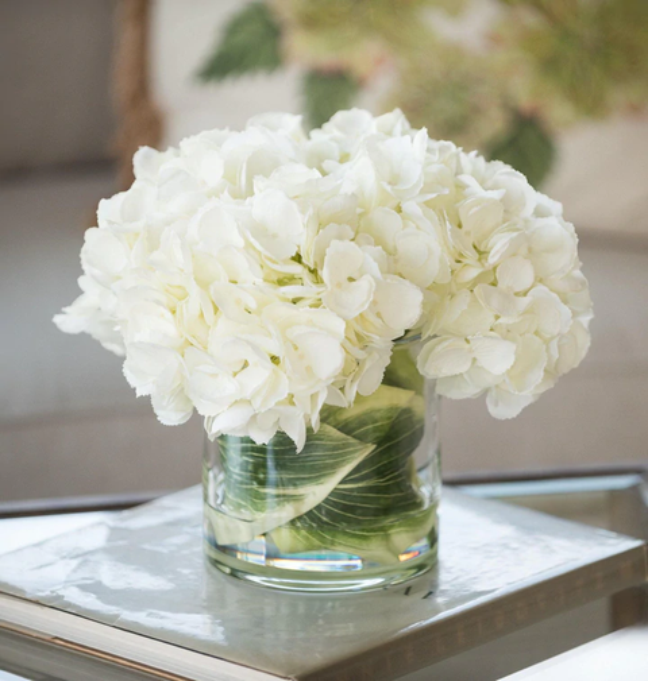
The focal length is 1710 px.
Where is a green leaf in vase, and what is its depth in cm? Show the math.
Pixel: (370, 487)
Edges: (342, 552), (413, 393)
Apparent size = sqrt((413 - 342)^2 + (552 - 393)^2) = 174 px
Actual size ≈ 9.0 cm
Depth = focal length * actual size / apparent size = 1710 * 9.0 / 174 = 88.4 cm
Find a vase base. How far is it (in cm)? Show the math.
Pixel: (321, 577)
Edges: (211, 564), (429, 569)
Apparent size = sqrt((429 - 211)^2 + (569 - 564)^2) = 218 px
Actual size ≈ 11.4 cm
Depth = focal length * actual size / apparent size = 1710 * 11.4 / 218 = 89.4 cm
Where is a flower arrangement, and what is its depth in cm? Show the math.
Pixel: (326, 275)
Edges: (83, 275), (581, 271)
Apparent size = sqrt((581 - 83)^2 + (275 - 271)^2) = 498 px
Actual size ≈ 24.0 cm
Depth = focal length * actual size / apparent size = 1710 * 24.0 / 498 = 82.4 cm
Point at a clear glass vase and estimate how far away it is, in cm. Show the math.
Pixel: (332, 494)
Edges: (211, 558), (438, 437)
Apparent size = sqrt((438 - 211)^2 + (558 - 437)^2) = 257 px
Actual size ≈ 13.2 cm
Depth = focal length * actual size / apparent size = 1710 * 13.2 / 257 = 87.8 cm
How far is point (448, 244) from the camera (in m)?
0.824
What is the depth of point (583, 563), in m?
0.938
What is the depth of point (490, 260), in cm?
82.6
